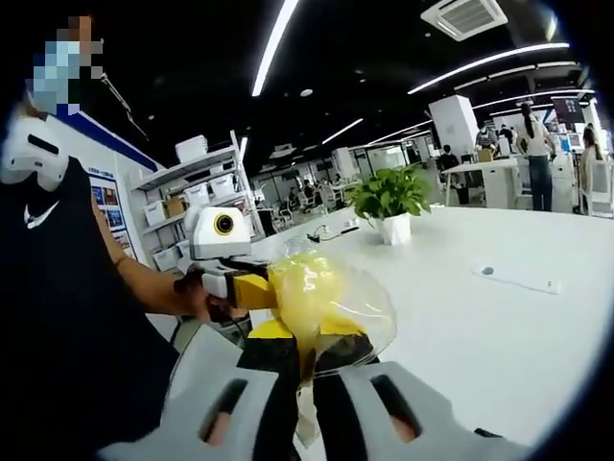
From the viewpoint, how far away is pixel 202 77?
5.809 feet

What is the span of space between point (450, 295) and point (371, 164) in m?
5.474

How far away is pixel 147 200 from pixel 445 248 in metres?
3.286

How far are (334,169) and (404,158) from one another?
2.082 metres

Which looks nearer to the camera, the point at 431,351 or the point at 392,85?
the point at 431,351

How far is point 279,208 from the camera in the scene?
5731 mm

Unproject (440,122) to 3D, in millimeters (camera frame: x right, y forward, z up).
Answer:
(3344, 3785, 2643)

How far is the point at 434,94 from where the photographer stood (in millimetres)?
3506

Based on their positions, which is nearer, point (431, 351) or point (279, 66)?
point (431, 351)

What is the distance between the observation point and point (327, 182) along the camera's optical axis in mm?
5860

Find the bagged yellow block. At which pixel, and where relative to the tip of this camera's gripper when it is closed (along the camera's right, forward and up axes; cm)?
(309, 301), offset (-1.1, -1.8, 1.4)

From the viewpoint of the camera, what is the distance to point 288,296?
0.114 metres

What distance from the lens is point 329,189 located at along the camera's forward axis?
5797mm

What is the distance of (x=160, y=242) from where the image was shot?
2.287 metres

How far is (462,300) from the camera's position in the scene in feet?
1.172

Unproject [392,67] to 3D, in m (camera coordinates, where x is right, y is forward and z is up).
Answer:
(1.456, 2.440, 2.743)

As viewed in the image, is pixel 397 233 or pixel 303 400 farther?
pixel 397 233

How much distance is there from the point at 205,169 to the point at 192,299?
9.249 ft
